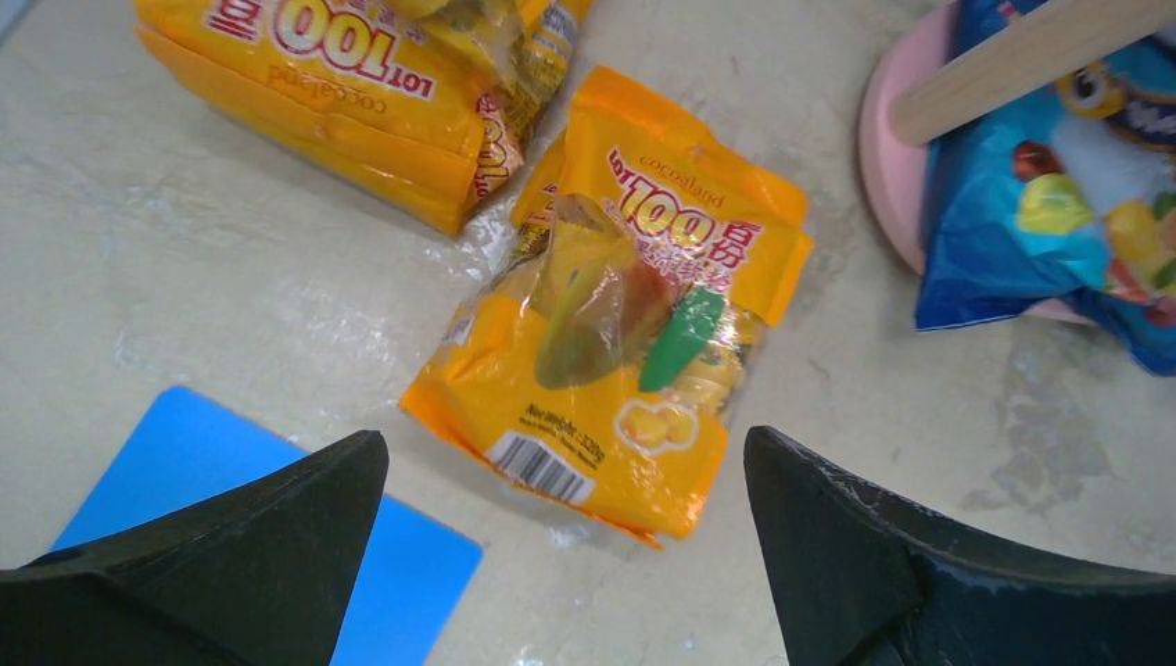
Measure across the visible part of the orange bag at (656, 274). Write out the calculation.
Actual size ≈ 17.4 cm
Opposite edges: (532, 491), (728, 150)
Apparent size = √((728 − 532)² + (491 − 150)²) = 393 px
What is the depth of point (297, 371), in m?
0.27
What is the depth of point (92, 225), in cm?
25.6
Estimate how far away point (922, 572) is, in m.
0.07
